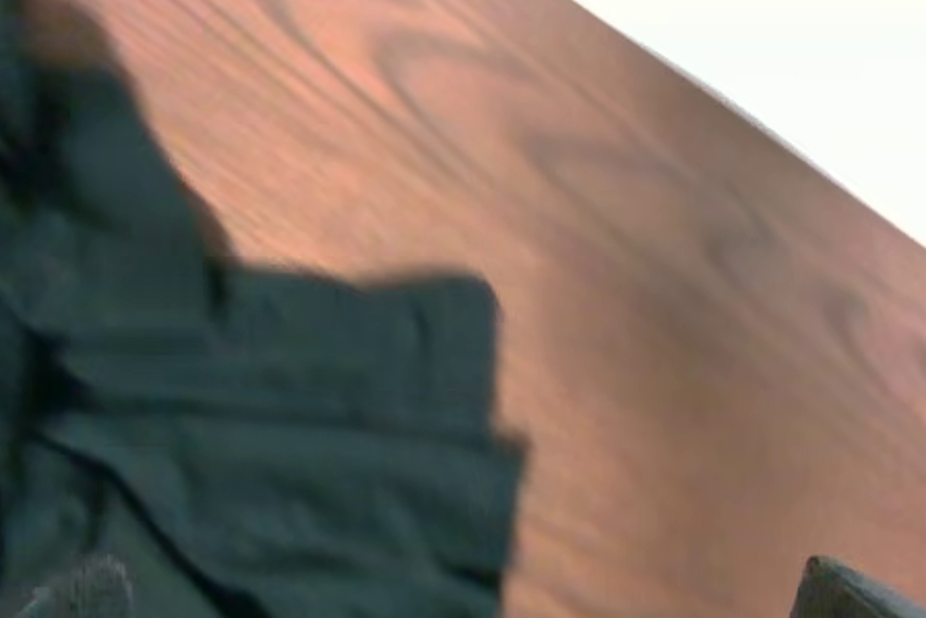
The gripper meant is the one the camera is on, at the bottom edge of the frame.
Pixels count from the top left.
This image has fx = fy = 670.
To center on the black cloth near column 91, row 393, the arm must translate left.
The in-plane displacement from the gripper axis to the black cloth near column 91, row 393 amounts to 19cm to the left and 9cm down.
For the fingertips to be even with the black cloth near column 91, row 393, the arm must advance 24cm.
